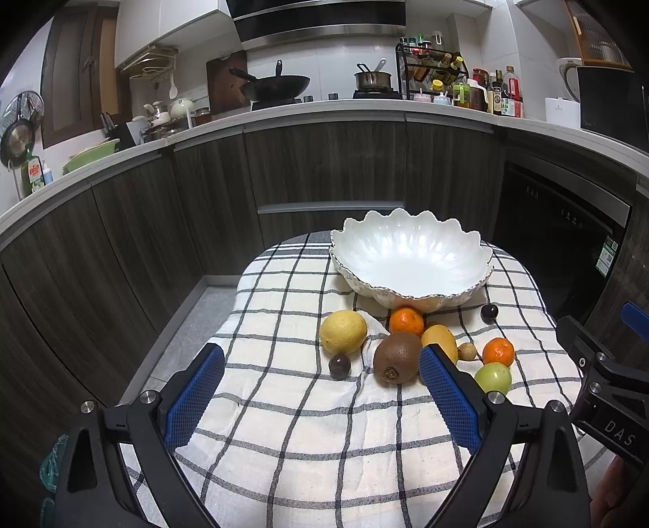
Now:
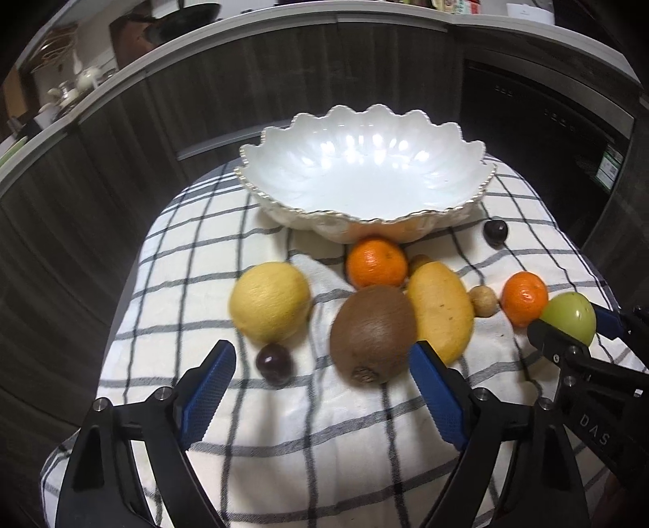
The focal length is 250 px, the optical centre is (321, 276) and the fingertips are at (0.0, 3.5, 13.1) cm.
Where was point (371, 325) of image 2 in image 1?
[399, 347]
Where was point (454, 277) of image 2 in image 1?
[450, 335]
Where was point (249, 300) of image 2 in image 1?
[336, 326]
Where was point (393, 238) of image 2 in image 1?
[419, 309]
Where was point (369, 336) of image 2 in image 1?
[397, 352]
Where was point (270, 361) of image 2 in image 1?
[339, 361]
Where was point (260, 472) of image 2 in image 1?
[315, 426]
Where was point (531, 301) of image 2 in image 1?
[500, 355]
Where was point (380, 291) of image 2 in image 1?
[406, 334]
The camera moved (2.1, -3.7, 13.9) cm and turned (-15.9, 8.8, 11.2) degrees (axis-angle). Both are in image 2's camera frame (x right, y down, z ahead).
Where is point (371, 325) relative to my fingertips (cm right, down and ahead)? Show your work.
Match in image 1: (399, 347)
Lens distortion: too large to triangulate
Depth ≈ 13.4 cm
Right of the camera = (x - centre x) × depth / focal length = (371 - 321) × 13.4 / 250 = 2.7 cm
Down from the camera = (y - centre y) × depth / focal length = (325 - 276) × 13.4 / 250 = 2.6 cm
From the fingertips = (right, down, depth) - fingertips = (2.7, 2.6, 13.4) - (0.0, 3.5, 13.1) = (2.7, -0.9, 0.3) cm
Would closing now pinch that exact spot? maybe
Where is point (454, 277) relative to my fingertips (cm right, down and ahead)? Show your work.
Match in image 1: (450, 335)
Lens distortion: too large to triangulate
Depth ≈ 16.2 cm
Right of the camera ≈ 9.6 cm
Down from the camera ≈ 0.0 cm
From the fingertips = (right, down, depth) - fingertips = (9.6, 0.0, 16.2) - (0.0, 3.5, 13.1) = (9.6, -3.5, 3.1) cm
Would closing now pinch that exact spot? no
